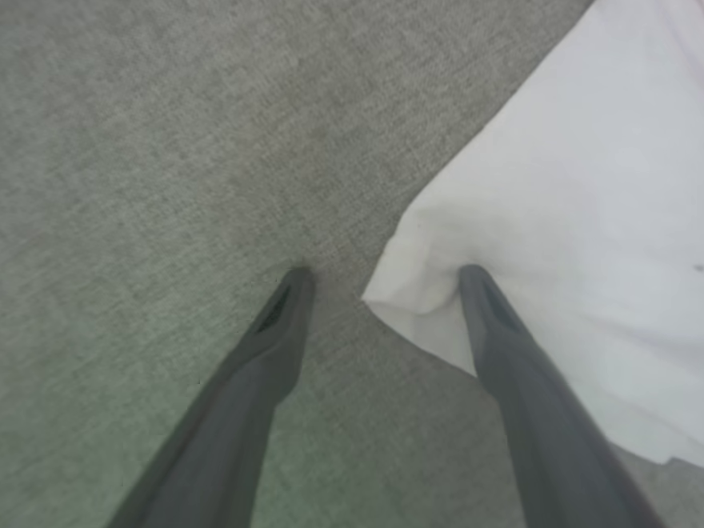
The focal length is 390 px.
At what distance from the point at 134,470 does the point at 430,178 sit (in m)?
0.100

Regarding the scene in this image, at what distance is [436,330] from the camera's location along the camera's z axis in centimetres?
9.5

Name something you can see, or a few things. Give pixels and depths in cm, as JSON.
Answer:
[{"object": "white sleeve", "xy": [612, 215], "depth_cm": 9.1}, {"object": "bare grey cushion", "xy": [53, 134], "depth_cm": 9.9}]

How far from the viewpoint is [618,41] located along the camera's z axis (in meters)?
0.088

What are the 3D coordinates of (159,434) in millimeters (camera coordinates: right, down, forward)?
(-46, 41, 100)

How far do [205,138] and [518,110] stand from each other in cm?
7.6

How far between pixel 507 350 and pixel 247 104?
0.081 meters

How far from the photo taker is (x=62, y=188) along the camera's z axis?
99mm

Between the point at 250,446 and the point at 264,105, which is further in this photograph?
the point at 264,105

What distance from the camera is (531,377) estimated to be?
0.067 m

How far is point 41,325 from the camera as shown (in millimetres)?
100

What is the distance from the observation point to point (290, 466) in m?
0.099

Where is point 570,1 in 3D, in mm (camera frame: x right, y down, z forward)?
(56, -68, 90)

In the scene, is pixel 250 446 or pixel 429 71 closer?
pixel 250 446

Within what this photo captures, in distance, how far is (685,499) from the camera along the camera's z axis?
0.318 feet

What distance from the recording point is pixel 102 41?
98 mm

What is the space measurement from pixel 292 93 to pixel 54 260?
0.069 m
